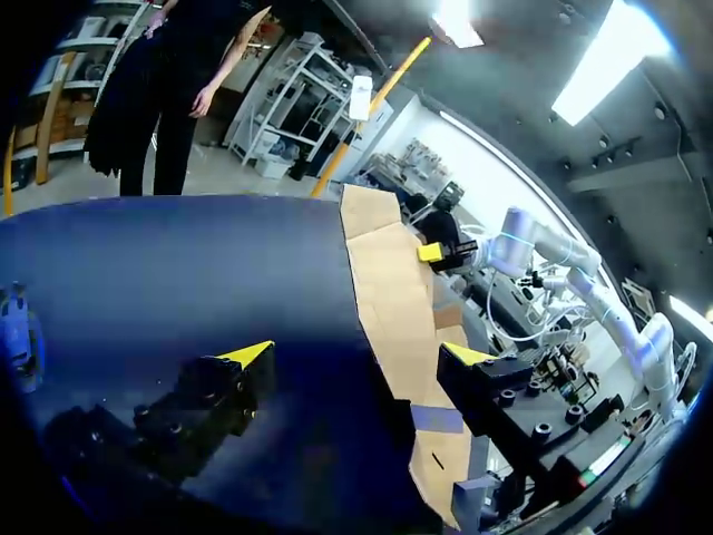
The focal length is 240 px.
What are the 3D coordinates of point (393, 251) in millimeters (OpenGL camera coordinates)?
(41, 12, -274)

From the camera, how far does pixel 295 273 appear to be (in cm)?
35.2

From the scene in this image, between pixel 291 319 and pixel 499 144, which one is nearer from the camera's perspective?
pixel 291 319

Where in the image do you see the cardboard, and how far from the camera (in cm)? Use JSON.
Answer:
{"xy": [391, 279], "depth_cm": 25.5}

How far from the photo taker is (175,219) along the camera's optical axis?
0.27 meters

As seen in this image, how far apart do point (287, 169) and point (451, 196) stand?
2915 mm

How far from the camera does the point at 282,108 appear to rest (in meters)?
2.38

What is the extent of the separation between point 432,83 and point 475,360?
5.50 metres

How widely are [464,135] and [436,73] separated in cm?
149.5

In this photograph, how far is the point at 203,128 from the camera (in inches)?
103.15

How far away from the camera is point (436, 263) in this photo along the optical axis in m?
0.40

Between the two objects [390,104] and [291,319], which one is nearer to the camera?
[291,319]

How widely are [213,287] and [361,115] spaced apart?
1014mm

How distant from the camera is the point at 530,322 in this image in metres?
1.47

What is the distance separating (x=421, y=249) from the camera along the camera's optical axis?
13.32 inches

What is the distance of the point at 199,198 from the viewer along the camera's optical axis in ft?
1.11

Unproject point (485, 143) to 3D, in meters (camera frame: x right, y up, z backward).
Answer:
(2.547, 2.387, -3.809)

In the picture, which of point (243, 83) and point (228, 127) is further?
point (243, 83)
